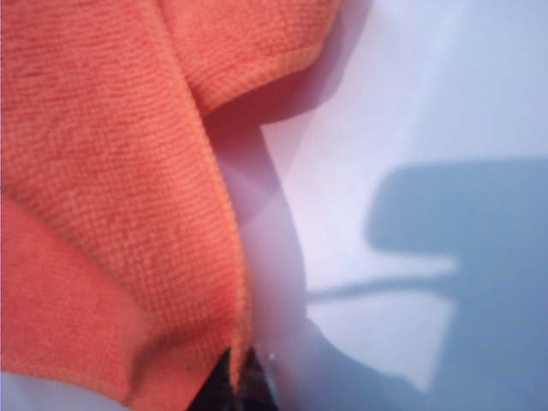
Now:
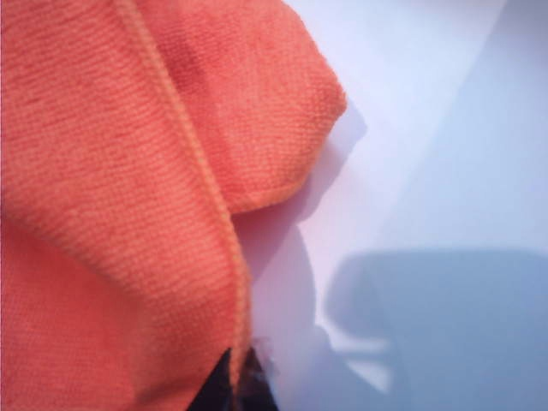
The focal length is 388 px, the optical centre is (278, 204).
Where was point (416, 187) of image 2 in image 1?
[446, 51]
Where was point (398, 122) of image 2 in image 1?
out of view
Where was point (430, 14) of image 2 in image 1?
out of view
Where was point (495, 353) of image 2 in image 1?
out of view
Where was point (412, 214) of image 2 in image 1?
[443, 88]
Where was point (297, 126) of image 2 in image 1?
out of view
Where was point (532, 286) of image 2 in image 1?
out of view
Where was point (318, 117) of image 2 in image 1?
out of view
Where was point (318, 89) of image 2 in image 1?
out of view
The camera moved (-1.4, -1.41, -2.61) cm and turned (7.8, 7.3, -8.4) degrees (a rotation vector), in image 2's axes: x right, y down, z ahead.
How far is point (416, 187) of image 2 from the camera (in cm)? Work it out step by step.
In image 1: (446, 51)
Lens distortion: small
Without the rotation = (446, 51) rotated by (-7.8, -7.3, 8.4) degrees = (400, 135)
Disparity in y = 135 - 187 = -52 px
Pixels from centre = 135 - 204 = -69 px
Depth = (focal length · move down - pixels from centre · move ahead) / disparity = (388 · (-1.41) - (-69) · (-2.61)) / (-52) = (-547.08 - 180.09) / (-52) = -727.17 / (-52) = 14.0 cm
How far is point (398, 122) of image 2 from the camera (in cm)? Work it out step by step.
In image 1: out of view, so can't triangulate
Depth by eye ≈ 14.6 cm
